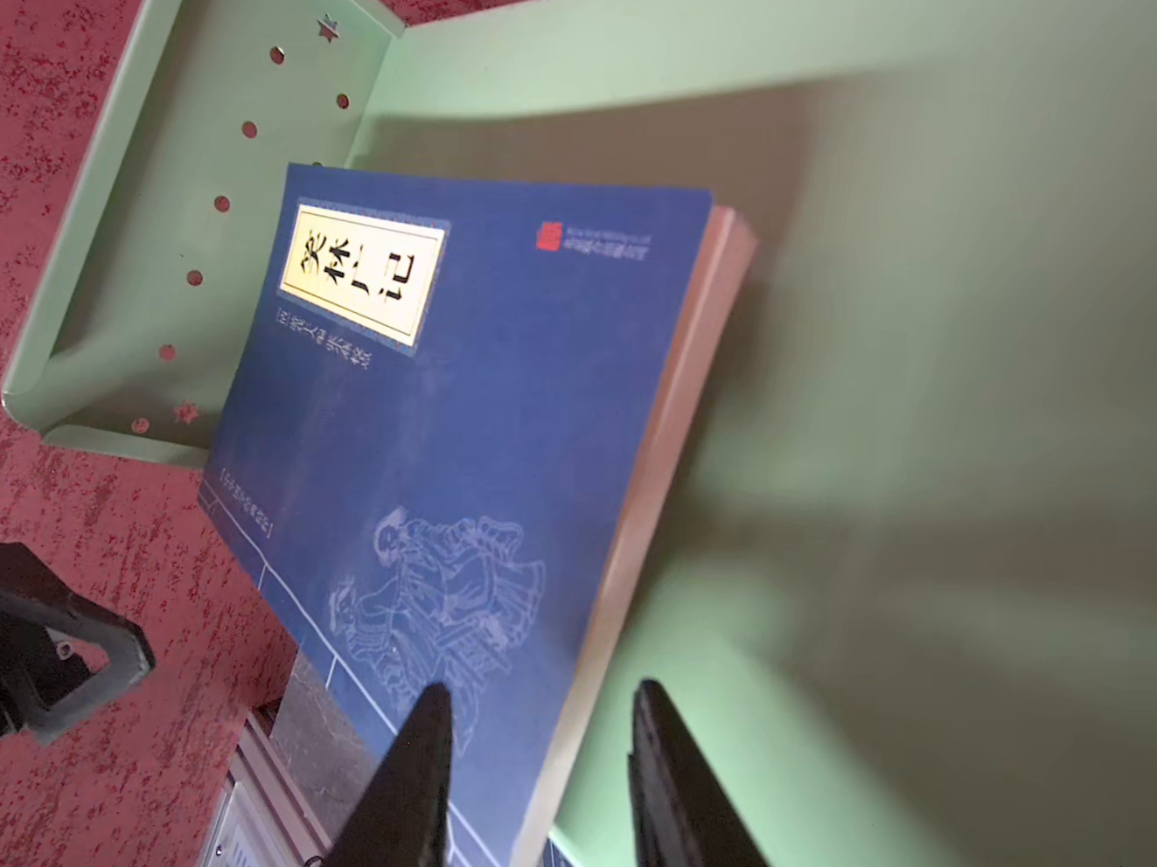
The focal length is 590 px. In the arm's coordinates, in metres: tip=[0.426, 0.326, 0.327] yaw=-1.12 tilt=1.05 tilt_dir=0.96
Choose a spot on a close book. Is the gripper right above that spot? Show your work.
Close book: at (485, 331)
Spot straight below the gripper: (601, 716)
Gap right in the picture ≈ -0.021 m
Gap up in the picture ≈ 0.076 m
Picture right, in the arm's axes = (cos(yaw), sin(yaw)) = (cos(-1.12), sin(-1.12)) = (0.436, -0.900)
Picture up, in the arm's axes = (-sin(yaw), cos(yaw)) = (0.900, 0.436)
Move = gap right × picture right + gap up × picture up = -0.021 × (0.436, -0.900) + 0.076 × (0.900, 0.436) = (0.059, 0.052) m
Target = tip + move = (0.426, 0.326) + (0.059, 0.052) = (0.485, 0.378) m
Distance to move = √(0.059² + 0.052²) = 0.079 m
Lined up (within 0.02 m)? 0.079 ≥ 0.02, so no
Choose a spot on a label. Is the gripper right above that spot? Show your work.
Label: at (363, 262)
Spot straight below the gripper: (601, 716)
Gap right in the picture ≈ -0.073 m
Gap up in the picture ≈ 0.114 m
Picture right, in the arm's axes = (cos(yaw), sin(yaw)) = (cos(-1.12), sin(-1.12)) = (0.436, -0.900)
Picture up, in the arm's axes = (-sin(yaw), cos(yaw)) = (0.900, 0.436)
Move = gap right × picture right + gap up × picture up = -0.073 × (0.436, -0.900) + 0.114 × (0.900, 0.436) = (0.071, 0.115) m
Target = tip + move = (0.426, 0.326) + (0.071, 0.115) = (0.497, 0.441) m
Distance to move = √(0.071² + 0.115²) = 0.135 m
Lined up (within 0.02 m)? 0.135 ≥ 0.02, so no
